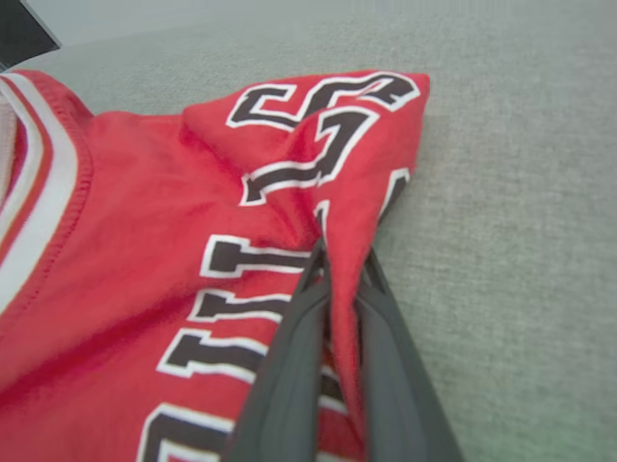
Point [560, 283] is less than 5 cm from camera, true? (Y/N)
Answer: N
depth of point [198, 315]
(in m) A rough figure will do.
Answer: 0.10 m
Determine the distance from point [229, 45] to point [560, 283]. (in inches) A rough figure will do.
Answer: 11 in
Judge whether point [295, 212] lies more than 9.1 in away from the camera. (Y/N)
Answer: N
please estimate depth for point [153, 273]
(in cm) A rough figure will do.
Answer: 10 cm
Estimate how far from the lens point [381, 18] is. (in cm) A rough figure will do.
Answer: 21 cm
